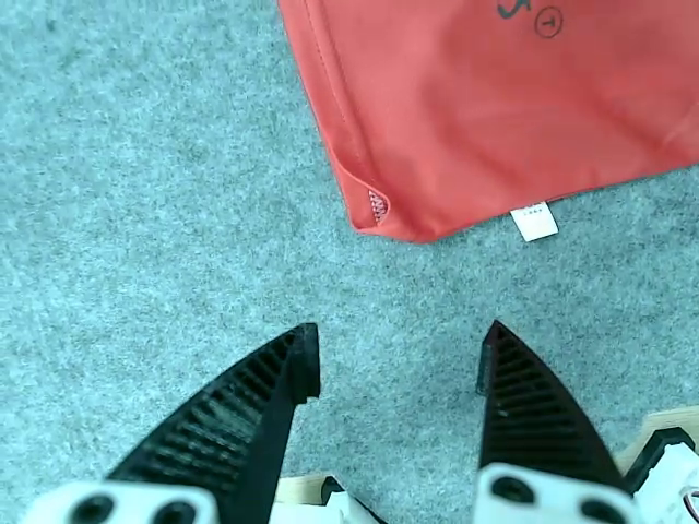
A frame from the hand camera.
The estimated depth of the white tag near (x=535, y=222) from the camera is 22 centimeters.
